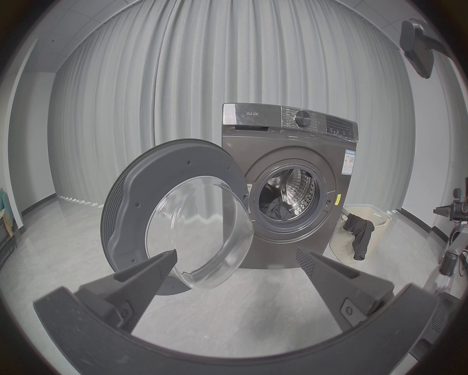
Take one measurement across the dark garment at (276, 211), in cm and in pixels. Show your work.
Actual span: about 11.6 cm
Endpoints: (271, 202), (282, 220)
Span in pixels = sqrt((282 - 271)^2 + (220 - 202)^2) = 21 px
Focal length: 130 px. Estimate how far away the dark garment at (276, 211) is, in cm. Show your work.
Depth = focal length * actual span / span in pixels = 130 * 11.6 / 21 = 71.8 cm
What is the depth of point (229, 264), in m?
0.358
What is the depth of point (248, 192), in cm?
46.9
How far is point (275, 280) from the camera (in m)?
0.599
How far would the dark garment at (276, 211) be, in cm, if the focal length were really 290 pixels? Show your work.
Depth = focal length * actual span / span in pixels = 290 * 11.6 / 21 = 160.2 cm
